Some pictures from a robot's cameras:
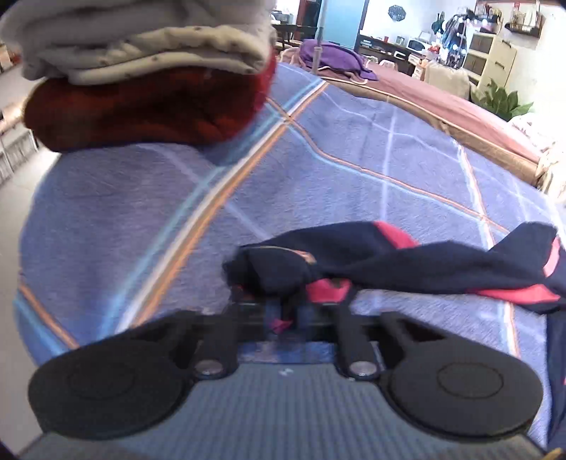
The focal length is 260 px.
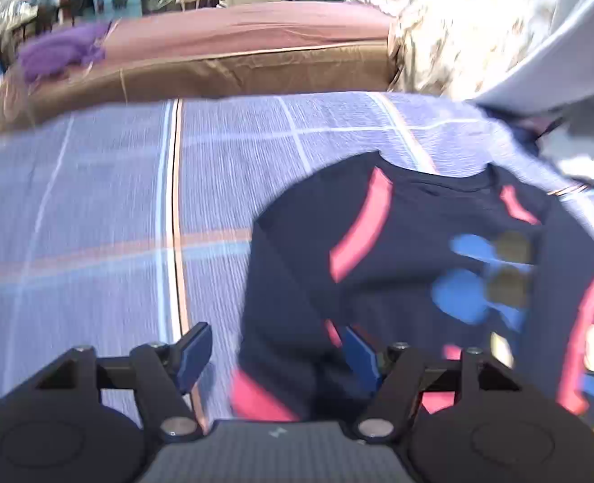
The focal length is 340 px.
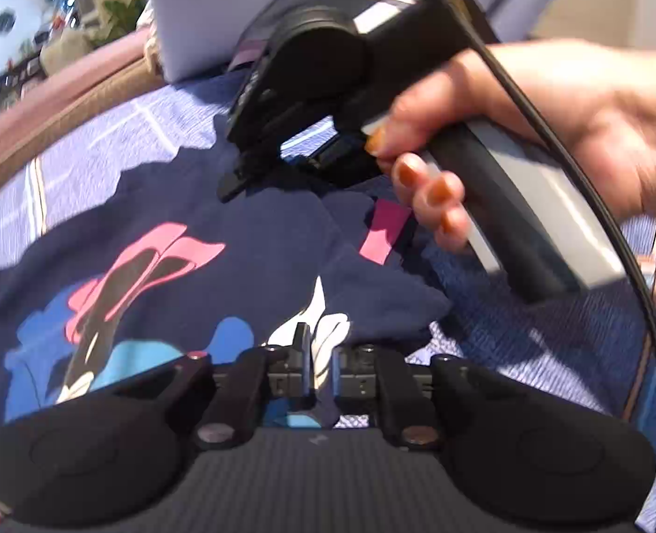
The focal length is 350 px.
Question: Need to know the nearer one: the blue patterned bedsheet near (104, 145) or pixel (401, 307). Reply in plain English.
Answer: That would be pixel (401, 307).

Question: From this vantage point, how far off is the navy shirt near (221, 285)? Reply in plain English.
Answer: It's about 0.151 meters away.

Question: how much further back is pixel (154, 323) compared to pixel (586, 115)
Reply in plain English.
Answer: Around 0.052 meters, I think.

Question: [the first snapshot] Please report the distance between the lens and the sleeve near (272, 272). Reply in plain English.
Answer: Estimated at 0.154 meters.

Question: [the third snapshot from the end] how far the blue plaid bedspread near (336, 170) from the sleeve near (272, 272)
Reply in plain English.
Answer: The distance is about 0.203 meters.

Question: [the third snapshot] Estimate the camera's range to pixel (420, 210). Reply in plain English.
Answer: 0.132 meters, roughly.

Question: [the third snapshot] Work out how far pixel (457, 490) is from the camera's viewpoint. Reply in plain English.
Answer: Looks like 0.048 meters.

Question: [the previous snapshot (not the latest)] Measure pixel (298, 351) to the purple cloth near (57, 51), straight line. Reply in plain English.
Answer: Straight line: 0.885 meters.

